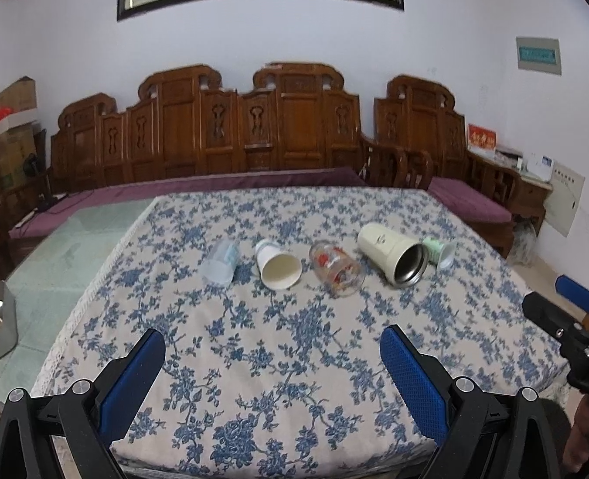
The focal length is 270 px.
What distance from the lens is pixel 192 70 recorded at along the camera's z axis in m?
1.246

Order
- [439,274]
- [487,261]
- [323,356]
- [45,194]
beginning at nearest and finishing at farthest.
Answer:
[323,356] < [439,274] < [487,261] < [45,194]

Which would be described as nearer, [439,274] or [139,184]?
[439,274]

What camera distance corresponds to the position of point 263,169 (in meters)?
1.472

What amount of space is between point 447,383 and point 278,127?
1.525 metres

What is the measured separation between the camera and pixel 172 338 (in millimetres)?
349

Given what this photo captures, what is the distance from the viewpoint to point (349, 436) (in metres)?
0.237

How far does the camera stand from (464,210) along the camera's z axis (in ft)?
3.489

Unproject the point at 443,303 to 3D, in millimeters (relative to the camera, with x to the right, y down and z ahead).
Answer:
(274, 113, 426)

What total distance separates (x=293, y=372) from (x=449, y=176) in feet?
5.645

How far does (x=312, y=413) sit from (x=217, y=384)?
123 mm

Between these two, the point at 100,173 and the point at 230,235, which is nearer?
the point at 230,235

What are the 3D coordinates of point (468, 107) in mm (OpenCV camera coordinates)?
(1266, -960, 1458)

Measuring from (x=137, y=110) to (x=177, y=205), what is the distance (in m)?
1.037

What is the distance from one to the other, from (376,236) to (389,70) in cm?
145.4

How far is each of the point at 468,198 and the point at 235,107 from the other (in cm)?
136.2

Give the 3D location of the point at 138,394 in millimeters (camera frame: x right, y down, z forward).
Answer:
(-57, 57, 75)

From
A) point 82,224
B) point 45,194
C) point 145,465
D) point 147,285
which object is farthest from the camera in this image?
point 45,194

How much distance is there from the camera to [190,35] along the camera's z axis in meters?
1.169

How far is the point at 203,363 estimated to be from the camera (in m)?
0.316

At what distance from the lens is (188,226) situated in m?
0.652

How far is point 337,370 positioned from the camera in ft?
1.046

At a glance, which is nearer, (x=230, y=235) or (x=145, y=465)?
(x=145, y=465)
